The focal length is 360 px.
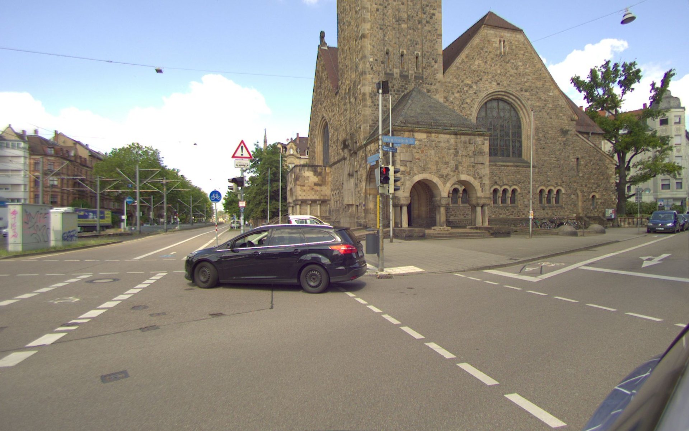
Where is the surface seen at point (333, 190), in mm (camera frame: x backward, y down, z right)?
(-36037, -2040, -665)

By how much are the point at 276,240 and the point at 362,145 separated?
20149 mm

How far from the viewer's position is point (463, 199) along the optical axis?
31829 mm

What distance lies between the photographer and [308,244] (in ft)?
25.9

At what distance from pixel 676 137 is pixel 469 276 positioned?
2893 inches

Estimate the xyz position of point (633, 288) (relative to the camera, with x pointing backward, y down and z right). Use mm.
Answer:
(-7446, 1558, 6131)

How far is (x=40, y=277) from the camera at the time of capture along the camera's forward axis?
31.9 feet

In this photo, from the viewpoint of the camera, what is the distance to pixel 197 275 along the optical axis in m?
8.40

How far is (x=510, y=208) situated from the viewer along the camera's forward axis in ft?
107

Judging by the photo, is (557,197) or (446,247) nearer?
(446,247)

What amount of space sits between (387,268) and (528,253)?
253 inches

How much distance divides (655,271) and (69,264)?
18429 mm

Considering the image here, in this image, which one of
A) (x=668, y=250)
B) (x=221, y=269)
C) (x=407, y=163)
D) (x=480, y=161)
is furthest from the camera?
(x=480, y=161)

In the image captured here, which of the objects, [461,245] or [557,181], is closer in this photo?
[461,245]

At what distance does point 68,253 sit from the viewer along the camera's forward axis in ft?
54.9

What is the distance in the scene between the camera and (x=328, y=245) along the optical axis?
7.64 metres

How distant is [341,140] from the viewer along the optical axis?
31.0 meters

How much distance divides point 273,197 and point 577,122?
121 feet

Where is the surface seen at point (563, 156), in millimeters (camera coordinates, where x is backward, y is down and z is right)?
(-34593, -5130, 21673)

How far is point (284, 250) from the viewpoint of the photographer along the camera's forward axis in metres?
7.86

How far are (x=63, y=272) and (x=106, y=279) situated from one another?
2.55 metres

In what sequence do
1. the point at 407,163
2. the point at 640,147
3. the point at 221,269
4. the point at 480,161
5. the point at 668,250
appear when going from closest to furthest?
the point at 221,269 → the point at 668,250 → the point at 407,163 → the point at 480,161 → the point at 640,147

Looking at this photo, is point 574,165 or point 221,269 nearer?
point 221,269
